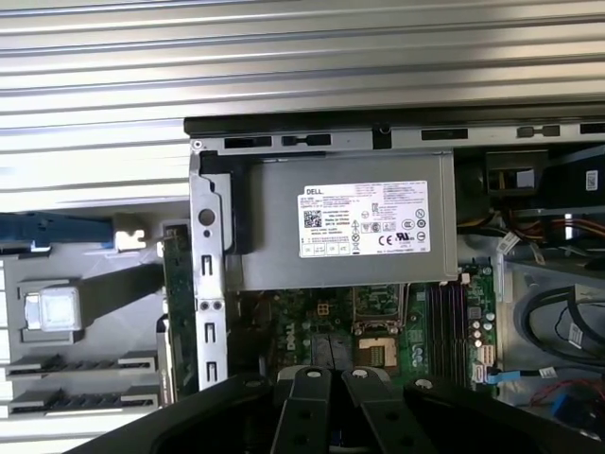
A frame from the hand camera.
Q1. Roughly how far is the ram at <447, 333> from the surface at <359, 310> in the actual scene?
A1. 8.8 cm

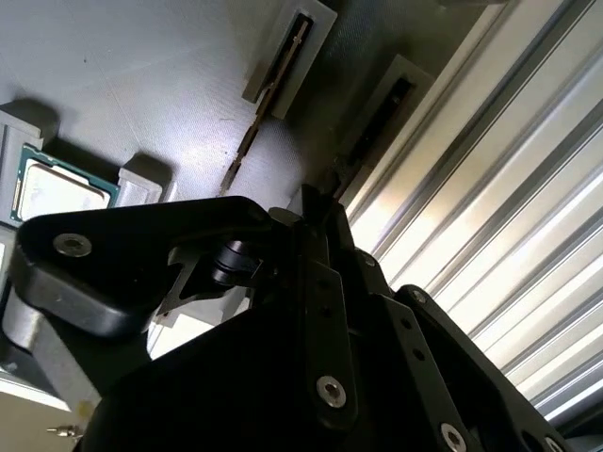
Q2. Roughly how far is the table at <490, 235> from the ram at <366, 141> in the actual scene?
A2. 9.1 cm

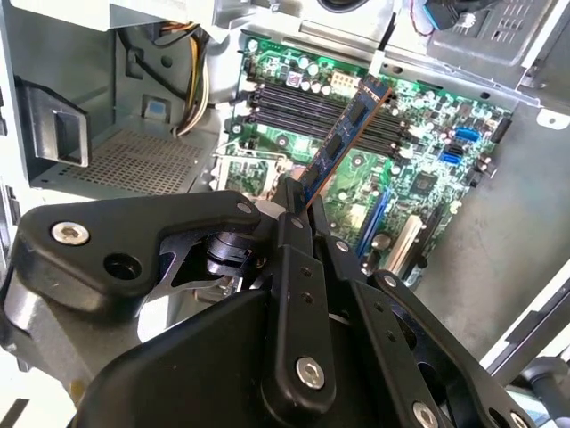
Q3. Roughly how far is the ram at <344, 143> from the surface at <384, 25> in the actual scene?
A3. 20.8 cm

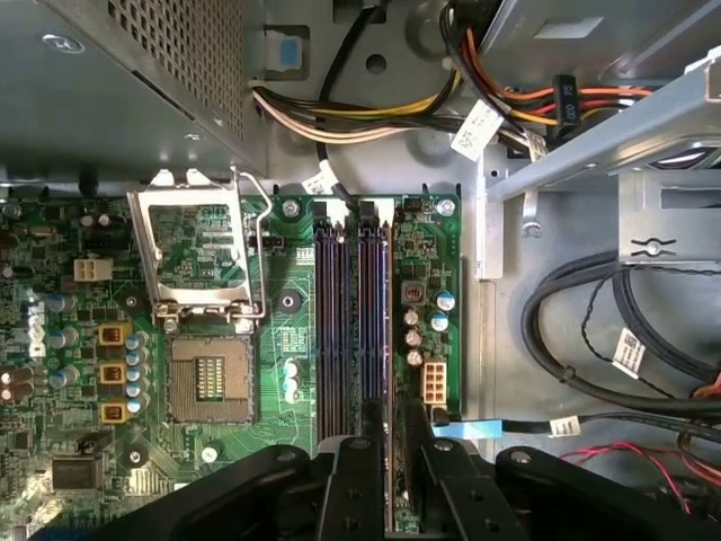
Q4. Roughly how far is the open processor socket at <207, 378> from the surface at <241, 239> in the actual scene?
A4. 7.2 cm

